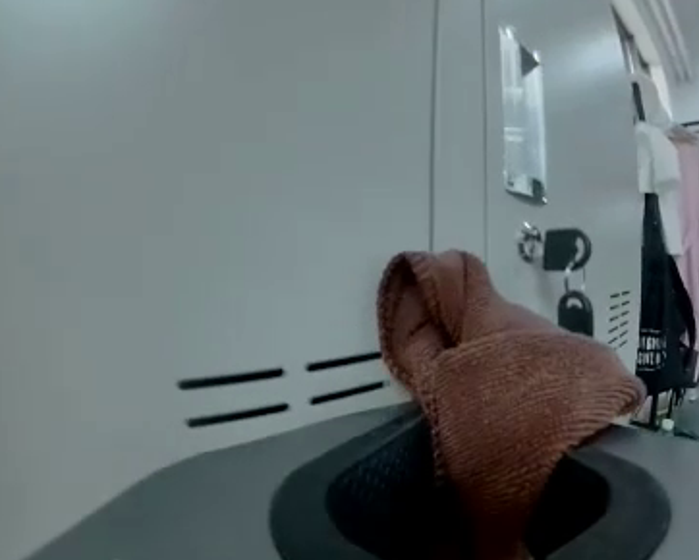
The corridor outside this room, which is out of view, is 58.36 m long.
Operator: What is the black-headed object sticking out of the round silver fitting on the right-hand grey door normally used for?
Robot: It is used to lock and unlock the door.
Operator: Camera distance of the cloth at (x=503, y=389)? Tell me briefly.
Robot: That's 2.9 inches.
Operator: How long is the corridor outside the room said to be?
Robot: 58.36 m
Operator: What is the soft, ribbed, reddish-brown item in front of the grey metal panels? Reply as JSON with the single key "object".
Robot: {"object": "knitted cloth"}
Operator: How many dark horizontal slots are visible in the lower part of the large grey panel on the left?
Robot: four slots
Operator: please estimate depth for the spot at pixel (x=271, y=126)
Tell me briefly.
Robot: Estimated at 3.3 inches.
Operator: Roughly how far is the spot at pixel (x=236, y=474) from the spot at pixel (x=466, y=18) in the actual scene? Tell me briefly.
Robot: ~7.9 inches
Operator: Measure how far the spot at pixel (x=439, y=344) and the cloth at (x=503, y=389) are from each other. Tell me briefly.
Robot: Straight line: 1.2 inches.
